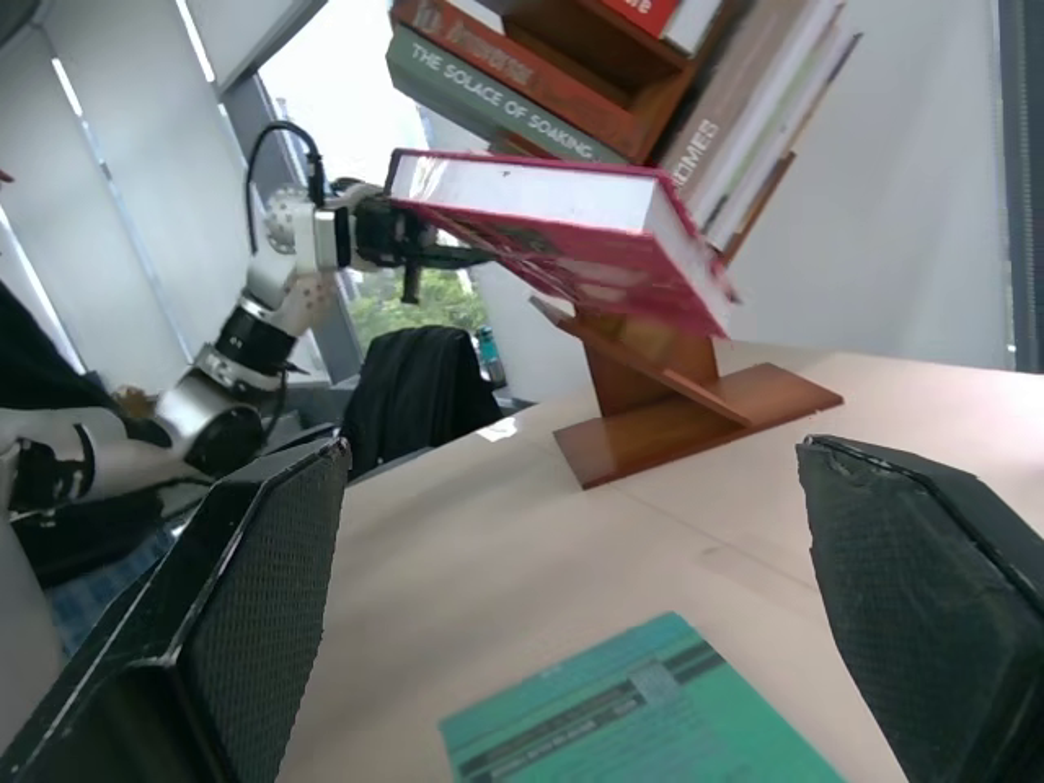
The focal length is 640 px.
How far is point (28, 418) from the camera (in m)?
0.449
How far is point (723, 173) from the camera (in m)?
0.552
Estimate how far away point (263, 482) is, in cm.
7.6
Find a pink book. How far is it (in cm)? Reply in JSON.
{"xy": [604, 237], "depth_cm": 36.6}
